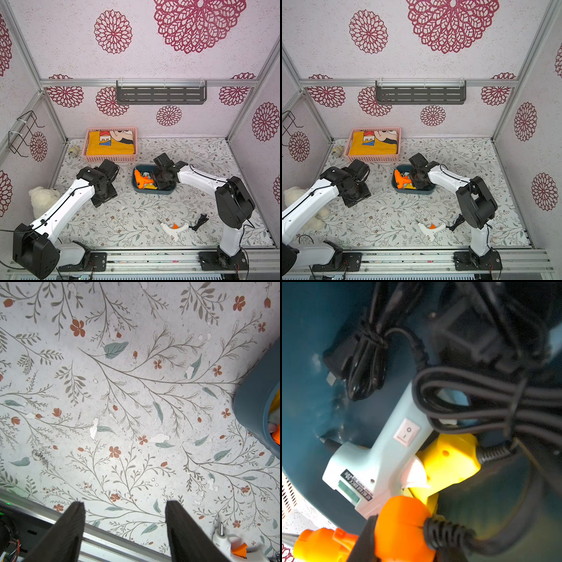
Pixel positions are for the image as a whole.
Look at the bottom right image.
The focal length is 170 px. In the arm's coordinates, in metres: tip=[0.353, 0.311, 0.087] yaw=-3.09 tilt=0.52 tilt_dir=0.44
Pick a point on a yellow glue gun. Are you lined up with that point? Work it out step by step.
Yellow glue gun: pixel (449, 461)
Where the gripper would land: (432, 474)
Offset right in the picture ≈ 0.009 m
Offset up in the picture ≈ 0.013 m
Picture right, in the arm's axes = (cos(yaw), sin(yaw)) = (cos(-3.09), sin(-3.09)) = (-0.999, -0.052)
Picture up, in the arm's axes = (-sin(yaw), cos(yaw)) = (0.052, -0.999)
Move = offset right * picture right + offset up * picture up = 0.009 * (-0.999, -0.052) + 0.013 * (0.052, -0.999) = (-0.008, -0.013) m
Target = tip + move = (0.353, 0.311) + (-0.008, -0.013) = (0.345, 0.298) m
Length of the move = sqrt((-0.008)^2 + (-0.013)^2) = 0.015 m
Lined up (within 0.02 m)? 0.015 < 0.02, so yes
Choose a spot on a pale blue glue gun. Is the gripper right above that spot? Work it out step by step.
Pale blue glue gun: pixel (373, 469)
Where the gripper would land: (432, 474)
Offset right in the picture ≈ -0.035 m
Offset up in the picture ≈ 0.007 m
Picture right, in the arm's axes = (cos(yaw), sin(yaw)) = (cos(-3.09), sin(-3.09)) = (-0.999, -0.052)
Picture up, in the arm's axes = (-sin(yaw), cos(yaw)) = (0.052, -0.999)
Move = offset right * picture right + offset up * picture up = -0.035 * (-0.999, -0.052) + 0.007 * (0.052, -0.999) = (0.035, -0.005) m
Target = tip + move = (0.353, 0.311) + (0.035, -0.005) = (0.388, 0.306) m
Length of the move = sqrt(0.035^2 + (-0.005)^2) = 0.035 m
Lined up (within 0.02 m)? 0.035 >= 0.02, so no
